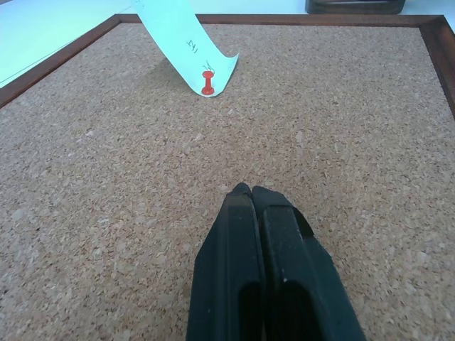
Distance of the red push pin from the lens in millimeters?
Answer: It's about 165 mm away.
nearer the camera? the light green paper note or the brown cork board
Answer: That's the brown cork board.
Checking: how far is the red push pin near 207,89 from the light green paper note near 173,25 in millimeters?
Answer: 42 mm or so.
